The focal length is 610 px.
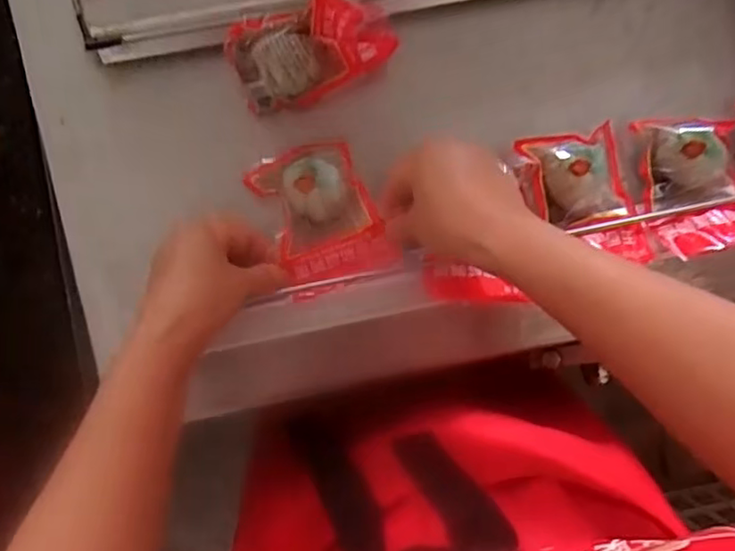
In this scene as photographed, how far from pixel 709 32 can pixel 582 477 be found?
38.6 cm

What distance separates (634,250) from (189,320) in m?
0.330

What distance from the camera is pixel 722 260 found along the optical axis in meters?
0.511

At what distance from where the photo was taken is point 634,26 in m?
0.502

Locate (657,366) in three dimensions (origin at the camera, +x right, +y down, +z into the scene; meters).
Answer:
(0.146, 0.046, 0.304)

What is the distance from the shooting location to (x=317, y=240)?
460mm

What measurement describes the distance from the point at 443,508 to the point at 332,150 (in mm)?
272

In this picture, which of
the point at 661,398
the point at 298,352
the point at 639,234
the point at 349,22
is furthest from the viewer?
the point at 298,352

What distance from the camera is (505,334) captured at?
637mm

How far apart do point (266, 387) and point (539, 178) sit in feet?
1.089

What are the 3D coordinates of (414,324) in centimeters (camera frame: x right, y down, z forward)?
(5.0, 5.3, 64.9)

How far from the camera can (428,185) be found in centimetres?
38.7

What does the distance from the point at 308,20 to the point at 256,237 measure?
15.7cm

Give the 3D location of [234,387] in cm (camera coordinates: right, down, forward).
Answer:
(-13.1, 11.0, 59.3)

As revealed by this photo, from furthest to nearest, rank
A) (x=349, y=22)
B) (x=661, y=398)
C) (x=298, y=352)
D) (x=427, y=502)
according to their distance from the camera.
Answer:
(x=298, y=352), (x=349, y=22), (x=427, y=502), (x=661, y=398)

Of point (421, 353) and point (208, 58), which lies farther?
point (421, 353)

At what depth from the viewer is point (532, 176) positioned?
478mm

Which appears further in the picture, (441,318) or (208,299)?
(441,318)

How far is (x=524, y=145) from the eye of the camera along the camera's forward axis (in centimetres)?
48.0

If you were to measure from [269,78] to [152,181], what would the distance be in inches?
5.46

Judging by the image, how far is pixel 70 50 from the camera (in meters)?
0.463

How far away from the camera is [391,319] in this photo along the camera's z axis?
0.649 metres

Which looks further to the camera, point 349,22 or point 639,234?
point 639,234
